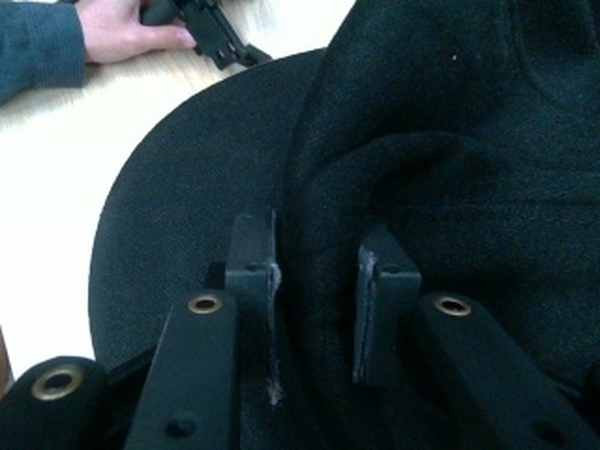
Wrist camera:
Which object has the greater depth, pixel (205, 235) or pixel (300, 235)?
pixel (205, 235)
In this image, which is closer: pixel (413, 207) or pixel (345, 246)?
pixel (345, 246)
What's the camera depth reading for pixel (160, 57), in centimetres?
43.3 centimeters
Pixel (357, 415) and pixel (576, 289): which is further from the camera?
pixel (576, 289)
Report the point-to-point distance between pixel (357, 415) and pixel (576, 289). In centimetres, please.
8.7 centimeters
